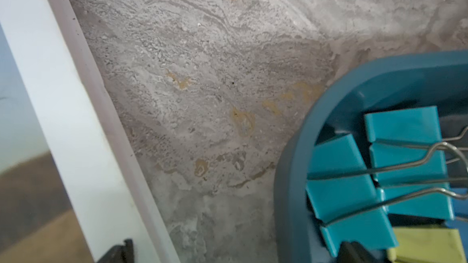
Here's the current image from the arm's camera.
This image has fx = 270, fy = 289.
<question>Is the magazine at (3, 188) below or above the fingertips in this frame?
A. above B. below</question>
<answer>A</answer>
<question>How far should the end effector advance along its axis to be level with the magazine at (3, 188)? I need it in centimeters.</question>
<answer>0.7 centimeters</answer>
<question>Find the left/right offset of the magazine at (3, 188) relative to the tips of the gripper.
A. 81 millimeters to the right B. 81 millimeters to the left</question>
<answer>B</answer>
